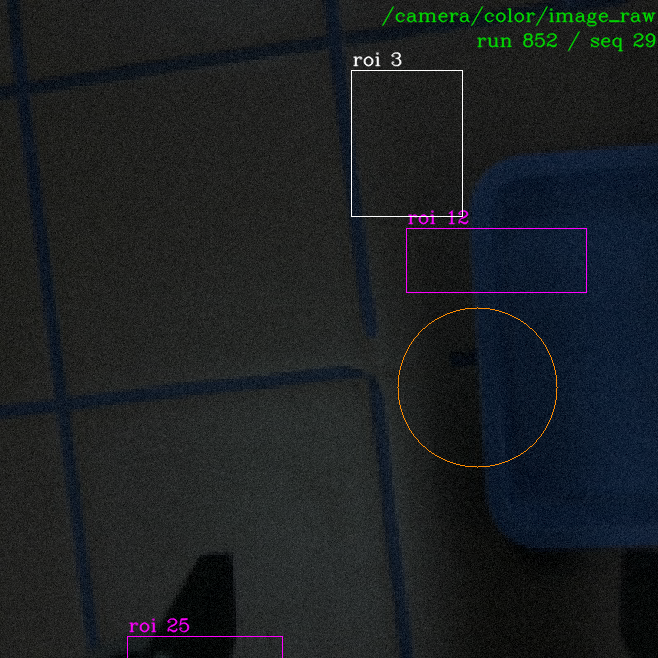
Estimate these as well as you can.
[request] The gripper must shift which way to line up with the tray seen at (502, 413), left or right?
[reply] right
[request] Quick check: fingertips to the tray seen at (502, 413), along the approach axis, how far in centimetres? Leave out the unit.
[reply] 26.8
